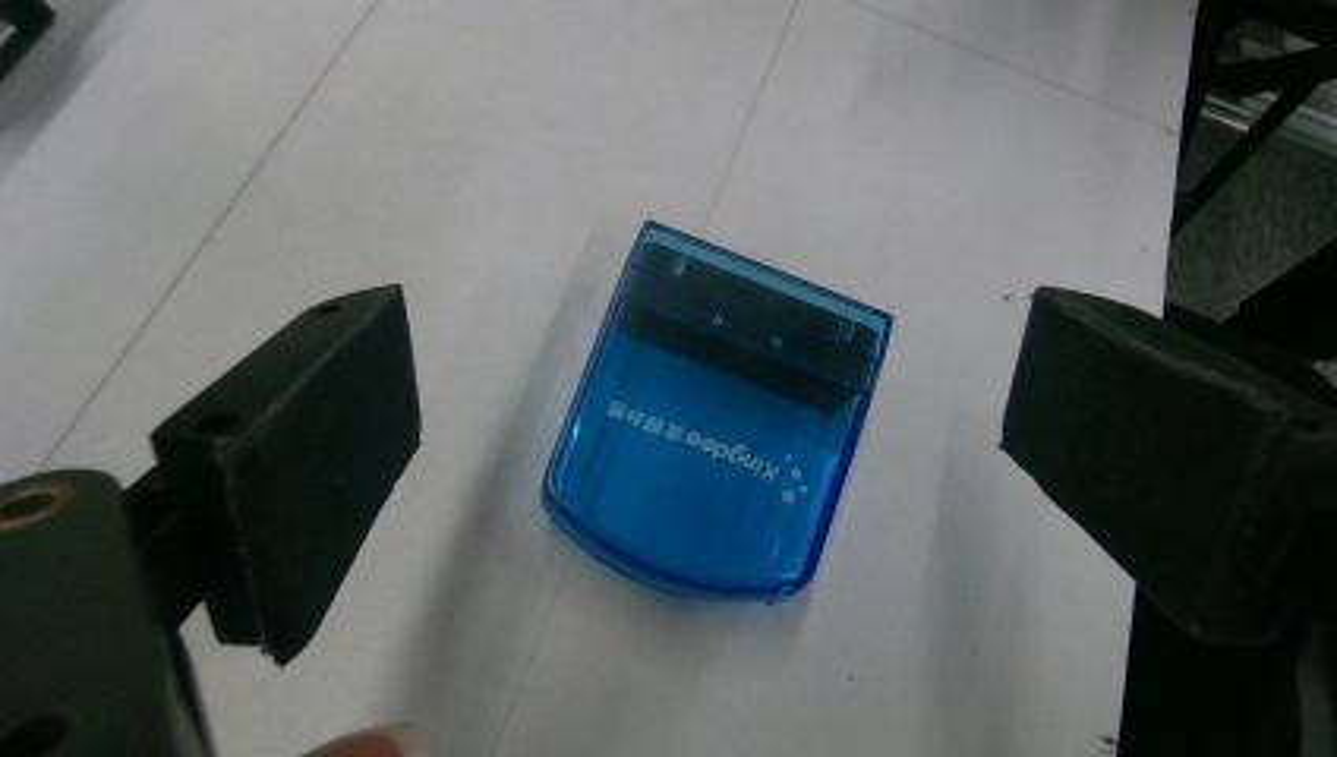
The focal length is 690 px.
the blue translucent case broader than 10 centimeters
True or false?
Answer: false
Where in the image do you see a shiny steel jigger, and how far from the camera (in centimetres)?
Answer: shiny steel jigger not visible
